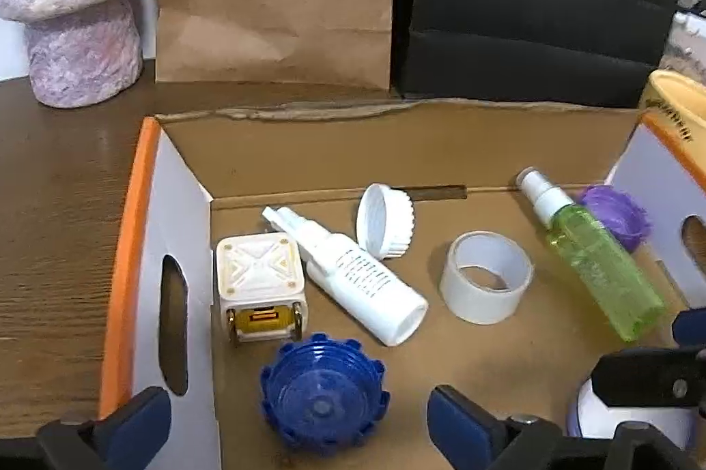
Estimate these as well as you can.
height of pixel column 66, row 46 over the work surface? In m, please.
It's 0.061 meters up.

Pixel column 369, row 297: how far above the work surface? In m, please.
It's 0.027 meters up.

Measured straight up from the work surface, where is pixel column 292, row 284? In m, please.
It's 0.035 meters up.

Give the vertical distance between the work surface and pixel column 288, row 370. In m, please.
Its height is 0.023 meters.

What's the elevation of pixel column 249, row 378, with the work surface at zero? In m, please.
It's 0.000 meters up.

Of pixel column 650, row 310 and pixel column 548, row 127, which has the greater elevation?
It's pixel column 548, row 127.

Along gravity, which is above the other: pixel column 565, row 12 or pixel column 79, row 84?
It's pixel column 565, row 12.

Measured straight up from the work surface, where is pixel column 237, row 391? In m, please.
Its height is 0.000 meters.

